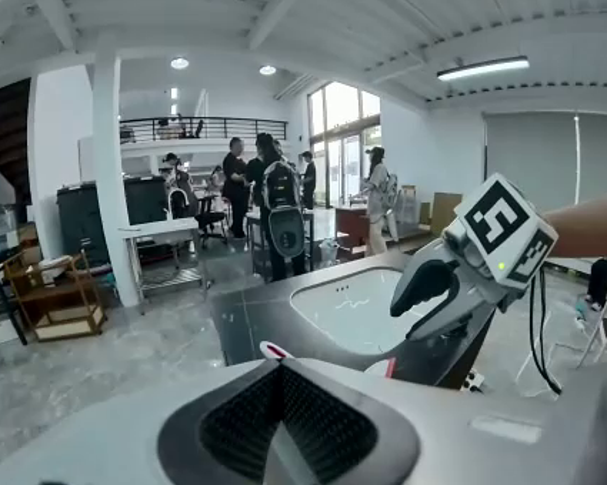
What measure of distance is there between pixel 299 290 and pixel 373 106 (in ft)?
19.954

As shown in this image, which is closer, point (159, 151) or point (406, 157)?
point (406, 157)

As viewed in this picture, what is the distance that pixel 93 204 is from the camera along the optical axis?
1.638m

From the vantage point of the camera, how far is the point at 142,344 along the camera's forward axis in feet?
4.169

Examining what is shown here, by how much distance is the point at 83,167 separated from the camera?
2157mm

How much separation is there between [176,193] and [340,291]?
2.158 metres

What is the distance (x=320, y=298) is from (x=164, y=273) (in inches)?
82.23

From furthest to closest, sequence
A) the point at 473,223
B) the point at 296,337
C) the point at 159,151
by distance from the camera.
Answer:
the point at 159,151
the point at 296,337
the point at 473,223

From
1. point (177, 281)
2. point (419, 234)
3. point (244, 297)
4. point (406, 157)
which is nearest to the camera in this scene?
point (244, 297)

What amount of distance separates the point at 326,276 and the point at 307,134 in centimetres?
729.6

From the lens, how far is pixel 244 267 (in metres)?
2.628

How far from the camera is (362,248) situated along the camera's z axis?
3152mm

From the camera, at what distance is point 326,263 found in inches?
117.89

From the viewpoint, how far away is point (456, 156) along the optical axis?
385.3cm

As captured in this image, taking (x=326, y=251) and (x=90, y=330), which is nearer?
(x=90, y=330)

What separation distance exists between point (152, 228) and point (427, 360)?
2160mm

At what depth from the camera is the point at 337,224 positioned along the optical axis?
3.232 m

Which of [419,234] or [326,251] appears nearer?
[326,251]

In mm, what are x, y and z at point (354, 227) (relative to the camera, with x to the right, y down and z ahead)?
(719, -211, 3020)

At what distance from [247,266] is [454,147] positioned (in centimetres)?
453.5

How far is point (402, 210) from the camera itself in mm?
4907

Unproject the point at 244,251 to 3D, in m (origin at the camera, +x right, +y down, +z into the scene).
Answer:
(-0.762, 0.118, 2.742)

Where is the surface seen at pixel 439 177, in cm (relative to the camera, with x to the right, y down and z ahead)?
(289.7, -138.8, 424.4)
